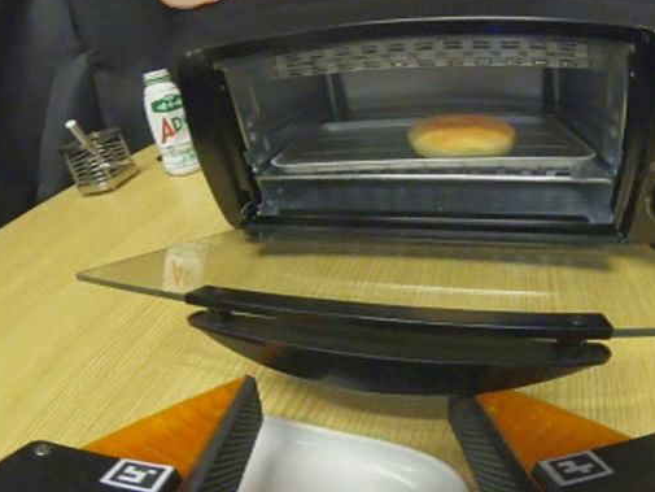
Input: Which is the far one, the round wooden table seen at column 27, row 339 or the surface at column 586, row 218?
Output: That's the round wooden table seen at column 27, row 339.
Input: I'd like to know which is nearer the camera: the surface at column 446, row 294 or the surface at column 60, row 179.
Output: The surface at column 446, row 294 is closest.
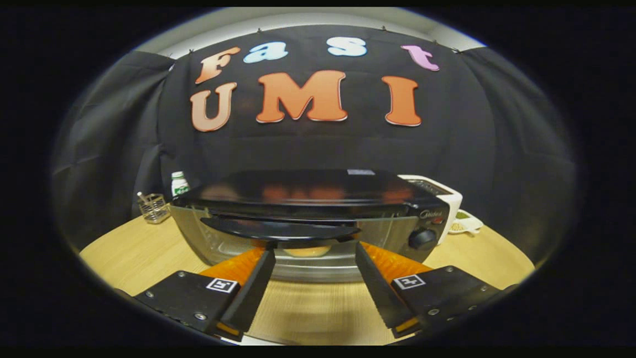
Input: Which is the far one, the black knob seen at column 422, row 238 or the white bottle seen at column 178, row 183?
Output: That's the white bottle.
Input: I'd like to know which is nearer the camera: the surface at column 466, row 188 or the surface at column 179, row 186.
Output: The surface at column 179, row 186 is closest.
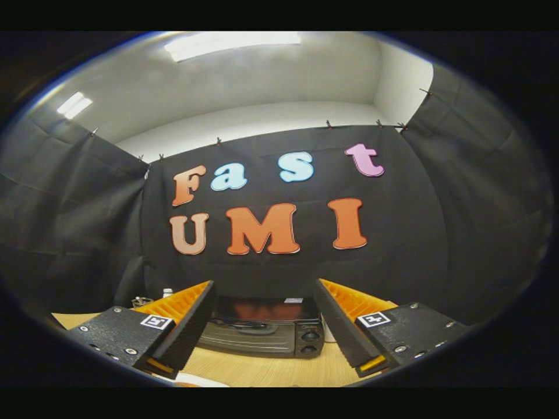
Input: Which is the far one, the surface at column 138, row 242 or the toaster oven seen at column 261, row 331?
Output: That's the surface at column 138, row 242.
